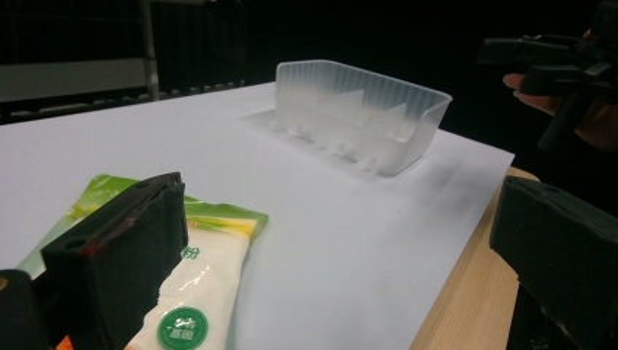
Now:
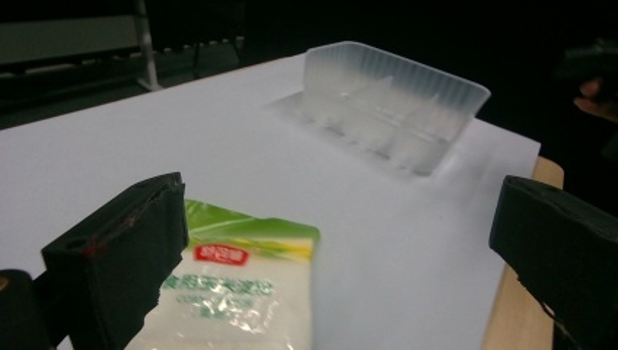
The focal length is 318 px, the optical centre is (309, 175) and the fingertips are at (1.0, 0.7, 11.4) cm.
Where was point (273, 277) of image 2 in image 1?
[204, 245]
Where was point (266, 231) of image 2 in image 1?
[211, 212]
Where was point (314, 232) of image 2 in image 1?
[261, 216]
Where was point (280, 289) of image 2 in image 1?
[210, 255]
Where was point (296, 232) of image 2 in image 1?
[243, 215]
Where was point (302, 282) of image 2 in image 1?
[235, 252]
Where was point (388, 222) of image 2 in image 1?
[344, 214]
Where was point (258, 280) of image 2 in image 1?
[188, 246]
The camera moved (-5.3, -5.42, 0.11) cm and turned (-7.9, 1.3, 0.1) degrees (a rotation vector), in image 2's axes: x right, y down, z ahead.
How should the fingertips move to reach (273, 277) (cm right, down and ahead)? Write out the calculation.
Same point in image 1: (204, 245)
Lens distortion: small
Without the rotation = (204, 245) rotated by (7.9, -1.3, -0.1) degrees = (198, 201)
Shift in y = 201 - 277 = -76 px
Pixels from centre = 201 - 175 = 26 px
Depth = (focal length * move down - pixels from centre * move ahead) / shift = (318 * (-5.42) - 26 * 0.11) / (-76) = (-1723.56 - 2.86) / (-76) = -1726.42 / (-76) = 22.7 cm
Right of the camera = (x - centre x) * depth / focal length = (273 - 309) * 22.7 / 318 = -2.6 cm
Down from the camera = (y - centre y) * depth / focal length = (277 - 175) * 22.7 / 318 = 7.3 cm
From the fingertips = (right, down, depth) - fingertips = (-2.6, 7.3, 22.7) - (1.0, 0.7, 11.4) = (-3.6, 6.6, 11.3) cm
If I closed now, would that point be between the fingertips? no
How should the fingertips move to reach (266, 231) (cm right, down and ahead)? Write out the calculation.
Same point in image 1: (211, 212)
Lens distortion: small
Without the rotation = (211, 212) rotated by (7.9, -1.3, -0.1) degrees = (204, 168)
Shift in y = 168 - 231 = -63 px
Pixels from centre = 168 - 175 = -7 px
Depth = (focal length * move down - pixels from centre * move ahead) / shift = (318 * (-5.42) - (-7) * 0.11) / (-63) = (-1723.56 - (-0.77)) / (-63) = -1722.79 / (-63) = 27.3 cm
Right of the camera = (x - centre x) * depth / focal length = (266 - 309) * 27.3 / 318 = -3.7 cm
Down from the camera = (y - centre y) * depth / focal length = (231 - 175) * 27.3 / 318 = 4.8 cm
From the fingertips = (right, down, depth) - fingertips = (-3.7, 4.8, 27.3) - (1.0, 0.7, 11.4) = (-4.7, 4.1, 15.9) cm
If I closed now, would that point be between the fingertips? no
